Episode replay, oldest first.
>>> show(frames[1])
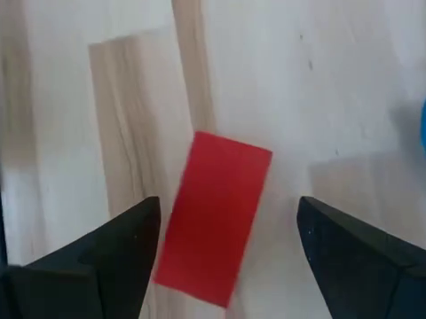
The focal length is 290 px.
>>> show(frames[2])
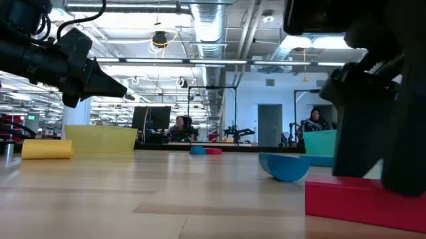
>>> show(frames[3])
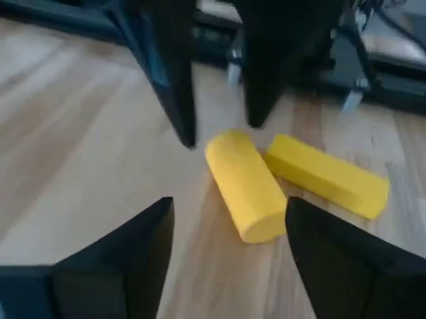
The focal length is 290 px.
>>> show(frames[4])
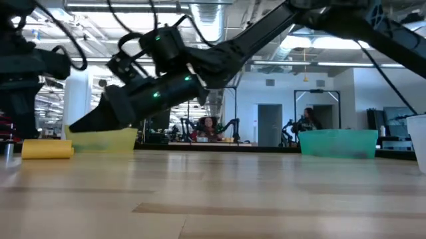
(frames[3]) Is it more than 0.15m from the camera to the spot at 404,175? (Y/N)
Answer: Y.
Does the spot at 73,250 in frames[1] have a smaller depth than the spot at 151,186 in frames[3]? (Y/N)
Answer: Y.
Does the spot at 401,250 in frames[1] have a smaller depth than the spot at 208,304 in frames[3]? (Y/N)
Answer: Y.
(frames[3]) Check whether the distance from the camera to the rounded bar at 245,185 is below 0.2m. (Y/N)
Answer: Y.
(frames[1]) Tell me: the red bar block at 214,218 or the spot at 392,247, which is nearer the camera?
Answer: spot at 392,247
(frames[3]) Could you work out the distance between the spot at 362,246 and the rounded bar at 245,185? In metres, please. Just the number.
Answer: 0.078
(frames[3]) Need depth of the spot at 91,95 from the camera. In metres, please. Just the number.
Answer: 0.212
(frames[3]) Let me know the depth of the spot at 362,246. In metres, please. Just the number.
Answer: 0.068
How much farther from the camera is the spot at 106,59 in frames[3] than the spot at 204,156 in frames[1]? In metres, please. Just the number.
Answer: 0.143
